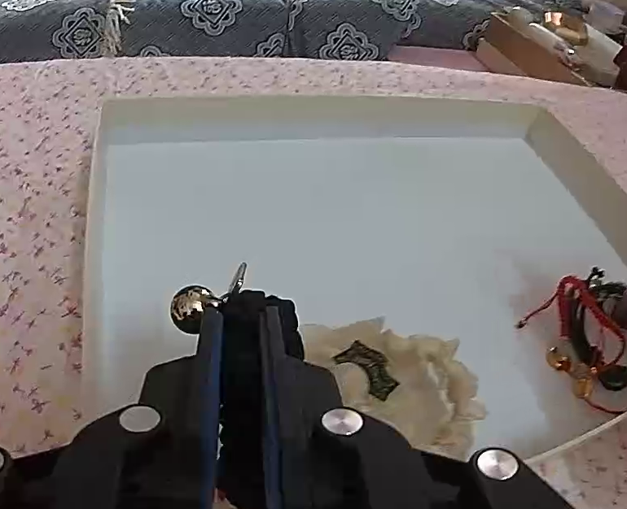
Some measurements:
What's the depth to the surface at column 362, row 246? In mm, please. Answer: 265 mm.
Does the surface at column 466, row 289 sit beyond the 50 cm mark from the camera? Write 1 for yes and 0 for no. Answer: 0
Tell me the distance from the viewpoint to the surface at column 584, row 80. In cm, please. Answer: 56.9 cm.
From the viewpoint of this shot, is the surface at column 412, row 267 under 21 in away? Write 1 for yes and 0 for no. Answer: 1
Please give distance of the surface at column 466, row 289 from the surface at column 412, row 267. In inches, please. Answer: 1.3 in.
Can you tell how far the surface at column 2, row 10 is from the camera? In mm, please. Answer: 506 mm.
